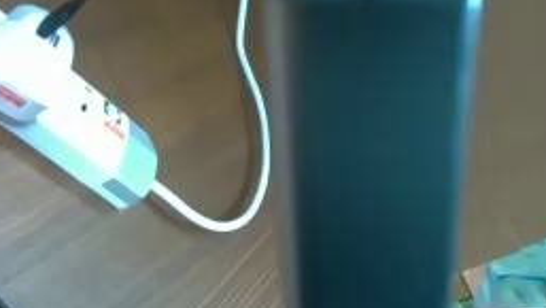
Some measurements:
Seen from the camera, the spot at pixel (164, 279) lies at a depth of 531 mm.
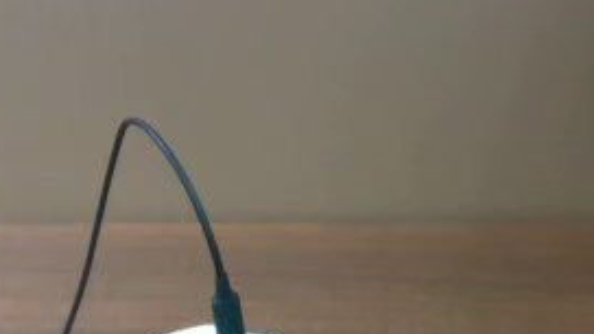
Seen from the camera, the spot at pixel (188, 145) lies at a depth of 630 mm.
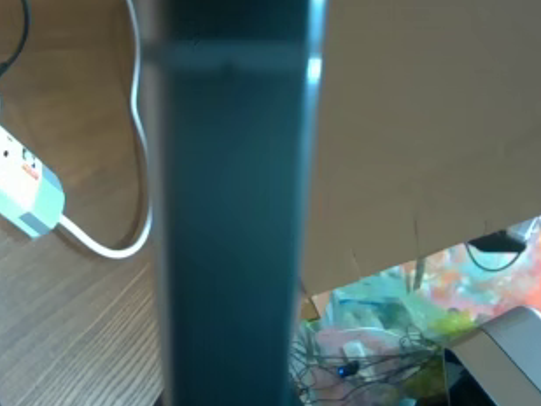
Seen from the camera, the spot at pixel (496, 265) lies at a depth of 2500 mm.
